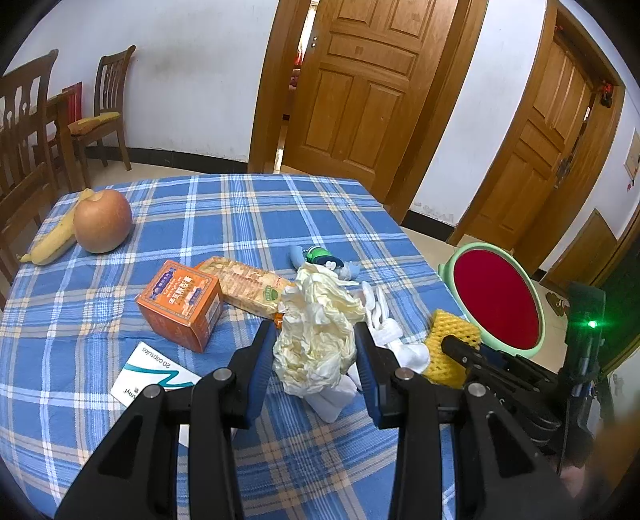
Is distance camera to the cracker pack at x=248, y=284 smaller than 50 cm? True or false?
True.
Is distance camera to the blue checked tablecloth at x=240, y=208 smaller than 50 cm? True or false?
True.
Is distance camera to the white capsule box at x=154, y=376 smaller than 9 cm? True or false?
False.
Is distance camera to the blue toy at x=320, y=256 smaller than 50 cm? True or false?
True.
Is distance camera to the orange box at x=180, y=300 smaller than 40 cm? True or false?
True.
Is distance camera to the bin at x=496, y=296 smaller than 30 cm? True or false?
False.
Of the two, the point at x=186, y=140 and the crumpled cream paper wad at x=316, y=320, which is closest to the camera? Answer in a sentence.
In the comparison between the point at x=186, y=140 and the crumpled cream paper wad at x=316, y=320, the closer to the camera is the crumpled cream paper wad at x=316, y=320.
What's farther from the viewpoint: the point at x=443, y=217 or the point at x=258, y=313? Answer in a sentence.
Comparing the point at x=443, y=217 with the point at x=258, y=313, the object at greater depth is the point at x=443, y=217.
